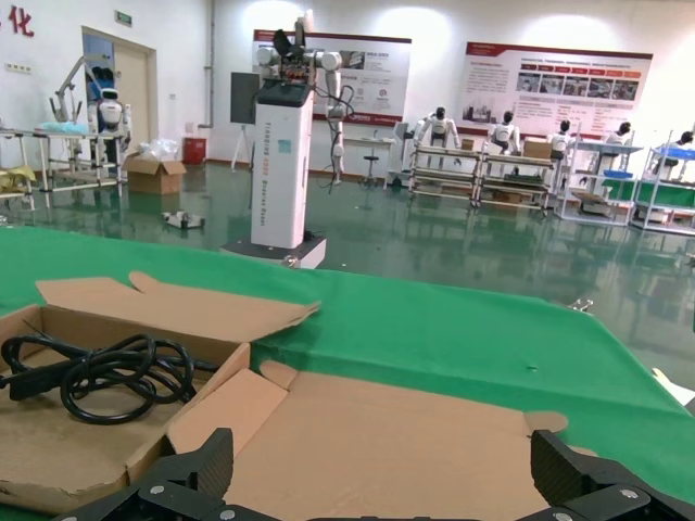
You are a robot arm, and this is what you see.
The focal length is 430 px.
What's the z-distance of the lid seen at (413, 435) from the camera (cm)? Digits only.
38.4
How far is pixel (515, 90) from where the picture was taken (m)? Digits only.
6.023
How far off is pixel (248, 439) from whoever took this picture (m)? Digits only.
0.342
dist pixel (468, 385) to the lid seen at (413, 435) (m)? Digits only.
0.130
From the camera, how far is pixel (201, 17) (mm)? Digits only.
6545
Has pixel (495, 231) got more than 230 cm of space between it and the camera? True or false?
true
